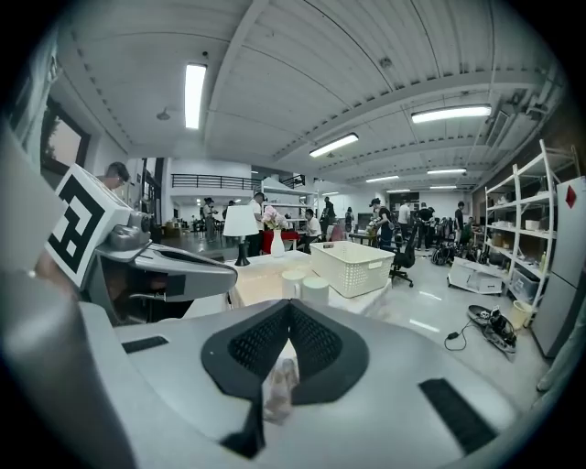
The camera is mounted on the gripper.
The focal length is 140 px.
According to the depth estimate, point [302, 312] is 0.3 ft from the camera.
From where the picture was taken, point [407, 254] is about 5.8 ft away.
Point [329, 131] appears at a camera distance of 7.3 ft.
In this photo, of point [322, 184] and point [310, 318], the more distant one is point [322, 184].
